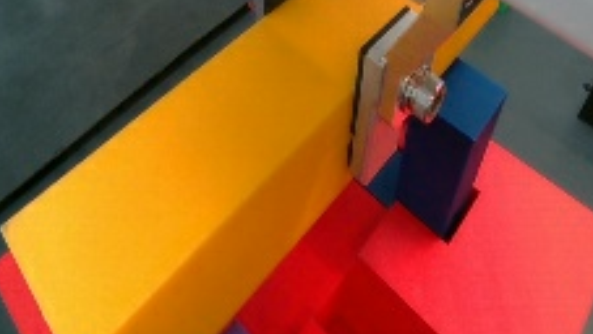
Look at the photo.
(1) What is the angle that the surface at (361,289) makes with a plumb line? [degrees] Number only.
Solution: 8
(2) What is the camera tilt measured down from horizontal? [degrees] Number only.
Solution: 49
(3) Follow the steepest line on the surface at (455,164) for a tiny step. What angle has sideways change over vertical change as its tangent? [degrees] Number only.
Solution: 2
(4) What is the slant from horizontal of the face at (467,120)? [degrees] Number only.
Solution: 1
